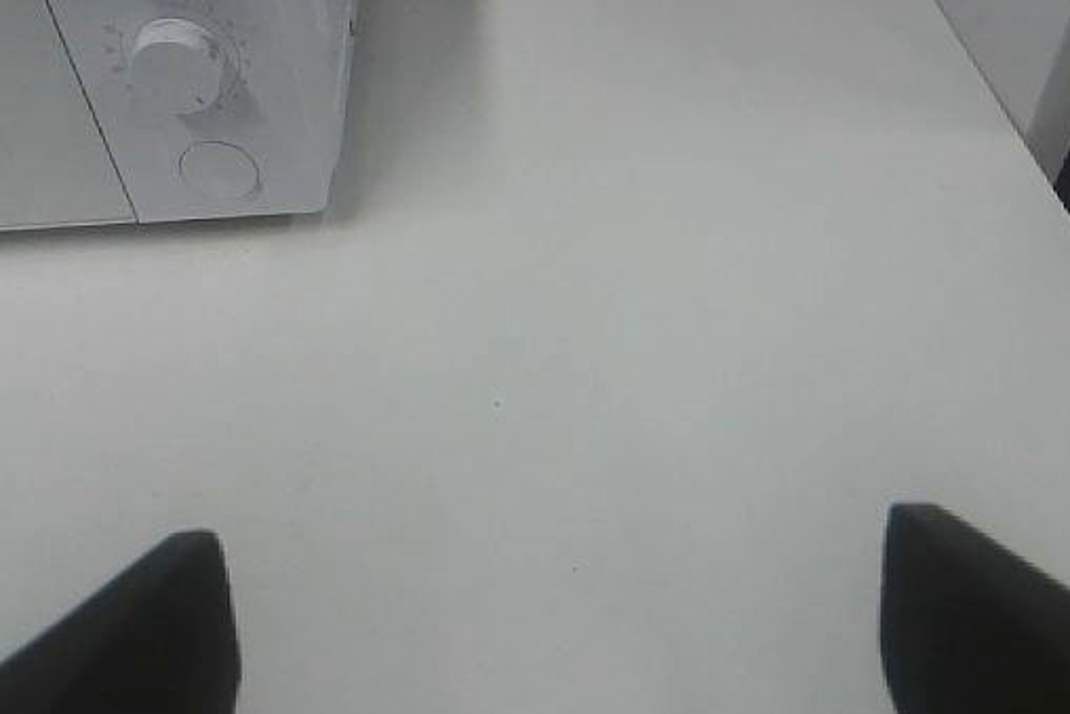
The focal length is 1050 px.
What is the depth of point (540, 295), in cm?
50.2
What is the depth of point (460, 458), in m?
0.43
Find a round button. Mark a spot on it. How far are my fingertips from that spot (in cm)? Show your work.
Where the fingertips would meet: pixel (541, 589), depth ~ 12.0 cm
Round button: pixel (218, 169), depth ~ 49.9 cm
Ahead = object depth - fingertip depth = 49.9 - 12.0 = 37.9 cm
Right of the fingertips ~ -15.2 cm
Down from the fingertips ~ -10.0 cm
Straight-line distance = sqrt(ahead**2 + right**2 + down**2) = sqrt(37.9**2 + (-15.2)**2 + (-10.0)**2) = 42.0 cm
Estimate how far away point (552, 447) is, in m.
0.44
